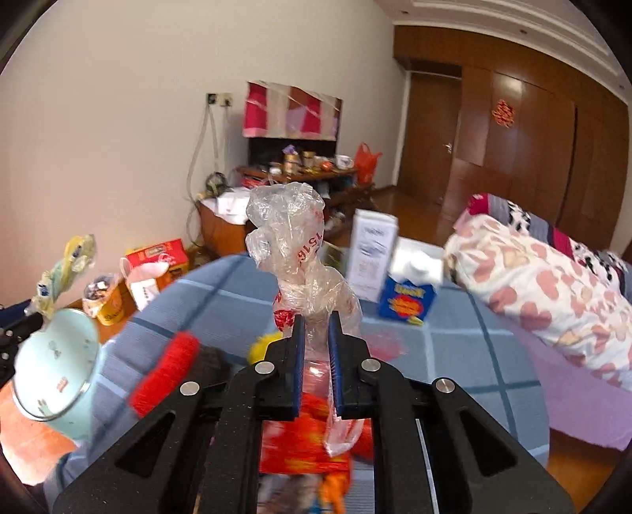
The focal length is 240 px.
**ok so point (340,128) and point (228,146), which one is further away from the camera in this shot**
Point (340,128) is farther.

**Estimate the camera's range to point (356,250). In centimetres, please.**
Estimated at 33.6 cm.

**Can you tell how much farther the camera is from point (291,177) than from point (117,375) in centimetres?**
It's 114.4 cm farther away.

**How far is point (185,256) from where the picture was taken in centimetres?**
The depth is 116.1 cm.

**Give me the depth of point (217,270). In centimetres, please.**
Approximately 39.2 cm.

